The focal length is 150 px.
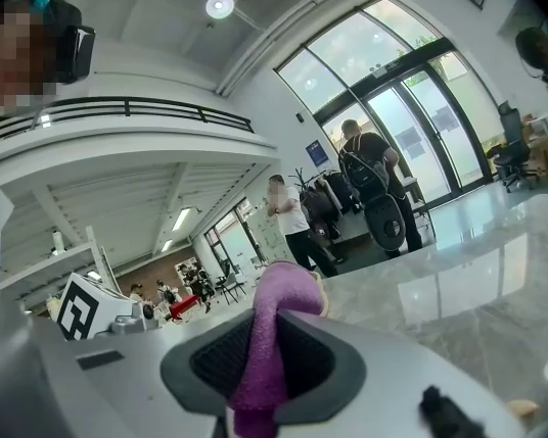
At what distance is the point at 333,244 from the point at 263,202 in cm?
174.1

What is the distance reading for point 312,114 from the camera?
9.756ft

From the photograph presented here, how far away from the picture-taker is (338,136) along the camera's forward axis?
2.89m

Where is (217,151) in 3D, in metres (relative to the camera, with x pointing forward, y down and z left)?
(2.115, -1.004, 0.819)

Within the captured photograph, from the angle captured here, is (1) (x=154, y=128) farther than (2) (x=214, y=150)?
No

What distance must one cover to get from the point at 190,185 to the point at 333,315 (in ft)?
10.90

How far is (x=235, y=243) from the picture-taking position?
16.116 feet

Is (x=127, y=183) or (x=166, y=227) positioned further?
(x=166, y=227)

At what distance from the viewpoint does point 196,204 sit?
3.89 metres

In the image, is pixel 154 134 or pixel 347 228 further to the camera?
pixel 347 228

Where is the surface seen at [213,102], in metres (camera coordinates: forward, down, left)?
(3.012, -2.725, 1.355)

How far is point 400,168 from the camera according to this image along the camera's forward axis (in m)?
2.36

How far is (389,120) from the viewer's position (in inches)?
90.16

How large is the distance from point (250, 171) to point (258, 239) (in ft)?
5.58

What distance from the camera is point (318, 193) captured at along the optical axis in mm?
2393

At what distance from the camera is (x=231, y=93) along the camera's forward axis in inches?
140.38

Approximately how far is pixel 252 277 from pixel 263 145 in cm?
348.7

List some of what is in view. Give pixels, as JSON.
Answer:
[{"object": "purple cloth", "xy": [284, 289]}]
